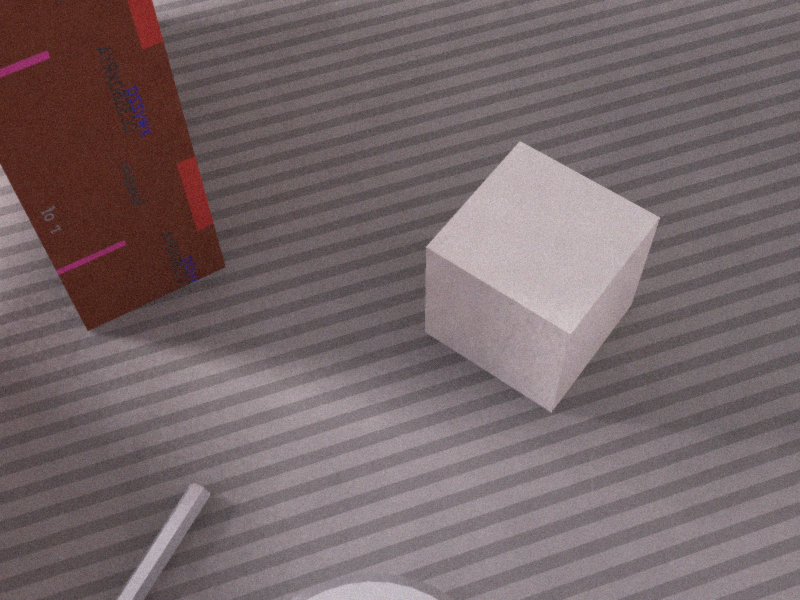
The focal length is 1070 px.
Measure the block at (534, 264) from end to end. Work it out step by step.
Physical span ≈ 8.1 cm
Edge pixels: (473, 362), (589, 179)
Span in pixels = √((589 − 473)² + (362 − 179)²) = 217 px
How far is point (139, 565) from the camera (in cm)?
36.0
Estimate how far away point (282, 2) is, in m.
0.511
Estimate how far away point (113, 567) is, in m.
0.367
